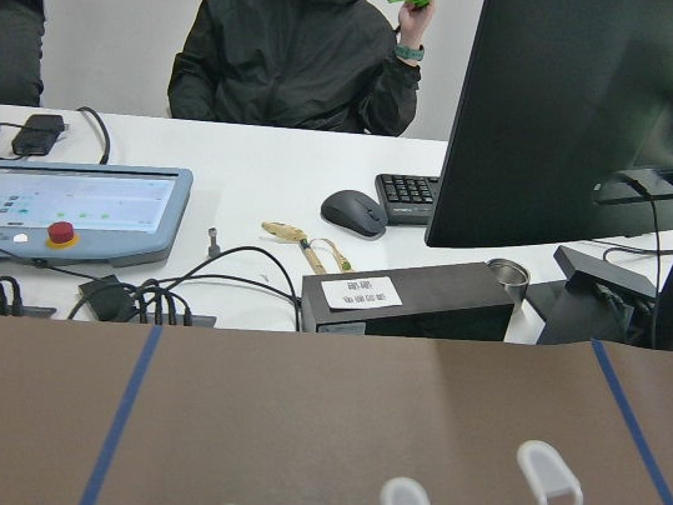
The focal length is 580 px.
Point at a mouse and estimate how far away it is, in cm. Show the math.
Pixel: (351, 210)
Edges: (326, 199), (386, 224)
Size in pixels = √((386 - 326)² + (224 - 199)²) = 65 px
Physical size ≈ 9.8 cm
Distance = focal length × physical size / size in pixels = 580 × 9.8 / 65 = 87.4 cm
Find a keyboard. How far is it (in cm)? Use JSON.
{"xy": [406, 198], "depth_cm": 92.2}
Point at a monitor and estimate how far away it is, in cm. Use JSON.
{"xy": [617, 30], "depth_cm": 50.0}
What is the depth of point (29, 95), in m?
1.22
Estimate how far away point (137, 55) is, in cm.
225.8
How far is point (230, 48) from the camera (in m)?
1.40
